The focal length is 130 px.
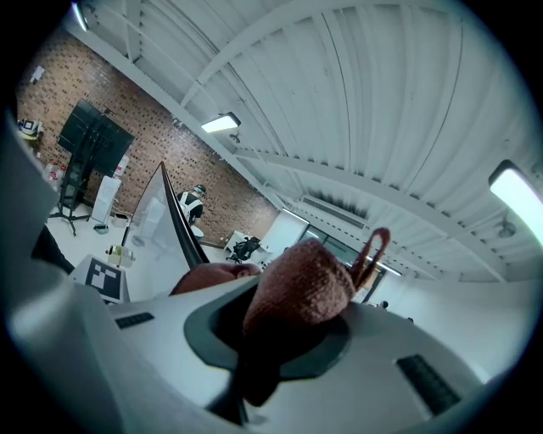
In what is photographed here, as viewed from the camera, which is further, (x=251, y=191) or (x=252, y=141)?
(x=251, y=191)

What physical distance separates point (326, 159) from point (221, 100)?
1762 mm

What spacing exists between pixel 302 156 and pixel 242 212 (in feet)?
9.406

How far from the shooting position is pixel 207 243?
12.208 feet

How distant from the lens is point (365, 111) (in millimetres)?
681

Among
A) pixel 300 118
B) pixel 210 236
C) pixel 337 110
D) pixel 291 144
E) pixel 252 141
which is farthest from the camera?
pixel 210 236

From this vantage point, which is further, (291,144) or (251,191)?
(251,191)

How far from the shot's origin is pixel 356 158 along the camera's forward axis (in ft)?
3.875

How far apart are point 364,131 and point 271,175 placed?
9.067 ft

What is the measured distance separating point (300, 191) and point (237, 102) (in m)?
2.383

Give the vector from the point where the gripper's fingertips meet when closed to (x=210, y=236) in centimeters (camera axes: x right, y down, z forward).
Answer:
(-181.2, 59.9, 360.1)

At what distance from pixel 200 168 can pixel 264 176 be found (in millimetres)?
1865

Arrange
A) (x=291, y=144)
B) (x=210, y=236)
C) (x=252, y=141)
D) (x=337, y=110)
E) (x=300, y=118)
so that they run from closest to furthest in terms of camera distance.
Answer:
(x=337, y=110)
(x=300, y=118)
(x=291, y=144)
(x=252, y=141)
(x=210, y=236)

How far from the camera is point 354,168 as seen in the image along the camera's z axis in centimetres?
134.2

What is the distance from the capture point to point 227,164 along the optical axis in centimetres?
309.5

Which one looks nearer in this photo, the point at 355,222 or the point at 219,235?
the point at 355,222

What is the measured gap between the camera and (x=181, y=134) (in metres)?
2.043

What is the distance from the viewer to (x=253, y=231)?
5020 mm

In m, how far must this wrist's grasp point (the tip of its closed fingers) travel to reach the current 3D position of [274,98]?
1.610

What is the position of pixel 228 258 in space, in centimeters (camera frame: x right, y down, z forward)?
(-131.9, 137.9, 386.2)

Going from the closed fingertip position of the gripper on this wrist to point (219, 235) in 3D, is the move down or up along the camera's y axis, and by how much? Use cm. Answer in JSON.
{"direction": "down", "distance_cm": 57.1}

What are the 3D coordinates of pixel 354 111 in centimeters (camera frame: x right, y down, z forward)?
(67.2, -83.5, 74.4)

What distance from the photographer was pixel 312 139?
1.369 m

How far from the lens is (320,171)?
1.684 metres

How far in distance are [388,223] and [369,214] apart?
0.369 m

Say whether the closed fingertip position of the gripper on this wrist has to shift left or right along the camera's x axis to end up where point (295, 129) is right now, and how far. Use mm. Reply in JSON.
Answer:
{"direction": "right", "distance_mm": 316}

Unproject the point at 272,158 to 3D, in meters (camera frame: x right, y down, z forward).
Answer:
(0.049, -1.065, 2.244)
